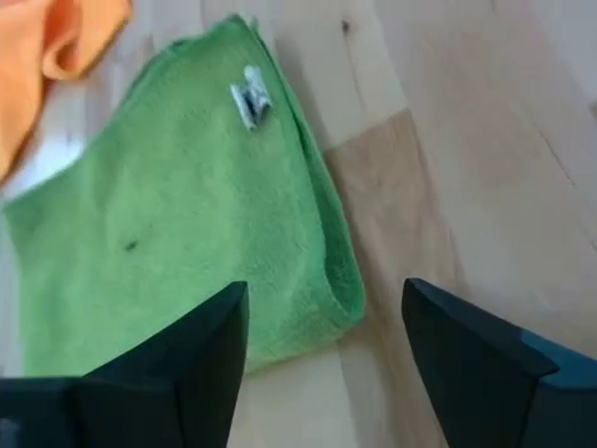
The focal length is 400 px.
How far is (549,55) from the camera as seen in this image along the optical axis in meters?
0.125

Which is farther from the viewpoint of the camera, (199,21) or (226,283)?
(199,21)

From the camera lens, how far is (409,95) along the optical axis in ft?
0.489

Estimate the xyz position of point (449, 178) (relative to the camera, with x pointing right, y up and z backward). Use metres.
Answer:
(0.049, 0.015, -0.132)

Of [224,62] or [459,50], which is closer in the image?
[459,50]

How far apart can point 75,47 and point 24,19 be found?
0.057 m

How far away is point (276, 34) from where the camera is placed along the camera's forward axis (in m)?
0.203

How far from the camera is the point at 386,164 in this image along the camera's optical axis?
147 millimetres

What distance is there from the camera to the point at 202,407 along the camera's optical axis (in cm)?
6.8

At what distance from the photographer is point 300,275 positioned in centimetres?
13.8

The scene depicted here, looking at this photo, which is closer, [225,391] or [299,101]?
[225,391]

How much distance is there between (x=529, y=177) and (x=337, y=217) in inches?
2.36

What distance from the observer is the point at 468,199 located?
12.7 cm

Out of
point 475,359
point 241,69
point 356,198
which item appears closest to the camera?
point 475,359

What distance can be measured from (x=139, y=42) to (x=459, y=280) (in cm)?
26.6

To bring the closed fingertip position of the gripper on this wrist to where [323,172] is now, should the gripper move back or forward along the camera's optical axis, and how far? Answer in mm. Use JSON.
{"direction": "forward", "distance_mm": 41}

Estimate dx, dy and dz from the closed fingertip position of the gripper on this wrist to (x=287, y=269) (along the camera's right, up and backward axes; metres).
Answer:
(-0.011, 0.004, -0.037)

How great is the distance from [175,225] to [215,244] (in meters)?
0.030

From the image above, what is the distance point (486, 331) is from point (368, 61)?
4.90 inches

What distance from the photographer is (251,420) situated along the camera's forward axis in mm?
149

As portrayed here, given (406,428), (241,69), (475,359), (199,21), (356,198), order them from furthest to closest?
(199,21) → (241,69) → (356,198) → (406,428) → (475,359)

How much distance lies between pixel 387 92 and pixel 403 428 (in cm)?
11.6

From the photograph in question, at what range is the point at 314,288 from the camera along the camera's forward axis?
0.129 meters

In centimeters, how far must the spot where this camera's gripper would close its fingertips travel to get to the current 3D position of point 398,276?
3.5

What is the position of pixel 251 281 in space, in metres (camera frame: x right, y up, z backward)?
(-0.018, -0.022, -0.154)

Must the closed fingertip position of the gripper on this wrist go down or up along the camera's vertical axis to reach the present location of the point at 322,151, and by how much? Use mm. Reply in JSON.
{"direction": "up", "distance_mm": 50}

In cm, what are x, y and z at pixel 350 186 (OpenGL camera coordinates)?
(1.9, 1.4, -15.3)
